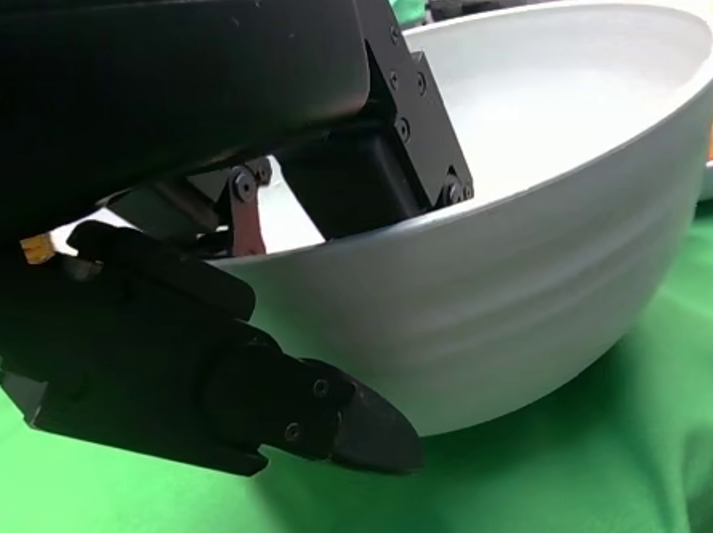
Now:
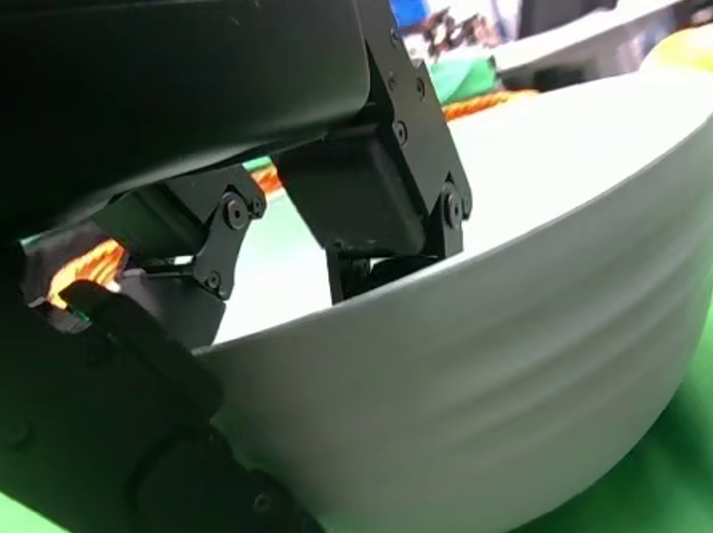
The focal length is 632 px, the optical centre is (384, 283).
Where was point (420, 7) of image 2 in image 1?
out of view
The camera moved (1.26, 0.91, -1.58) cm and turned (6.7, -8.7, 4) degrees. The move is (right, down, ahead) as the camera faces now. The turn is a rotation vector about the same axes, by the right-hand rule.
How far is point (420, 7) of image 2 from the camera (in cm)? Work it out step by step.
Same point in image 1: out of view, so can't triangulate
Estimated depth ≈ 112.1 cm
